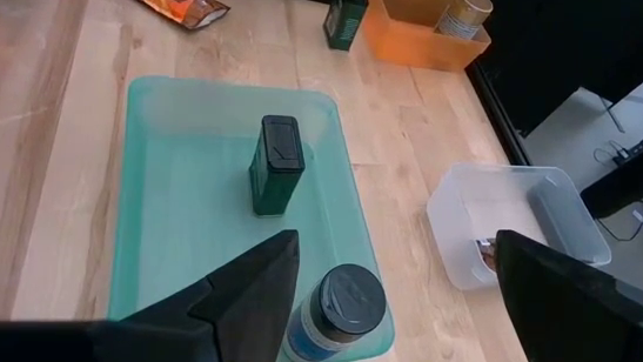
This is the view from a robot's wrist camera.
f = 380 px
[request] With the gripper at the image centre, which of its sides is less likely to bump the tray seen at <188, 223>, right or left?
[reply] Right
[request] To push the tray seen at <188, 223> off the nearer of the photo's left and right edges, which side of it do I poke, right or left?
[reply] Right
